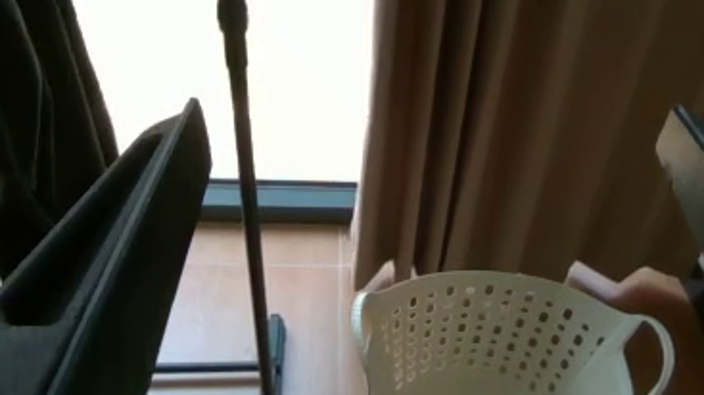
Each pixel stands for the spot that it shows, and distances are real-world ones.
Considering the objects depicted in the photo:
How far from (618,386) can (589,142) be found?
0.453 m

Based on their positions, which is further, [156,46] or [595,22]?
[156,46]

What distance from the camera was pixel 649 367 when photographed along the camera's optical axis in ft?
3.006

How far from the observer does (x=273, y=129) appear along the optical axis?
1543mm

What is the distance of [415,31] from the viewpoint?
1025mm

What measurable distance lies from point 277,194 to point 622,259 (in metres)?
0.842

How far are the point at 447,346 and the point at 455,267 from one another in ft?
0.716

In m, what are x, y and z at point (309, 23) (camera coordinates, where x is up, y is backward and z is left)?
(0.380, -1.339, 0.088)

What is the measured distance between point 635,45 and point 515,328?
546 millimetres

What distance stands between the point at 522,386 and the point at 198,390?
618 mm

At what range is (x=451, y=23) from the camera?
100.7 centimetres

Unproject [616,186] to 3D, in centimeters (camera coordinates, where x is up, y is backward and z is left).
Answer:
(2.1, -123.3, -54.8)

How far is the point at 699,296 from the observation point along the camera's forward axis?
1.365 metres

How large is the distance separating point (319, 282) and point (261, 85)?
48.1 cm

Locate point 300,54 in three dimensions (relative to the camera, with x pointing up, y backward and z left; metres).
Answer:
(0.325, -1.394, 0.112)

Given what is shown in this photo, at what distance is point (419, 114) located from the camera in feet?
3.627

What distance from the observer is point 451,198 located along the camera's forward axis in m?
1.233

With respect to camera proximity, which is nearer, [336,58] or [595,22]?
[595,22]

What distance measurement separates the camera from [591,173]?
119.4 centimetres

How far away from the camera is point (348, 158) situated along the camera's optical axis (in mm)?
1579
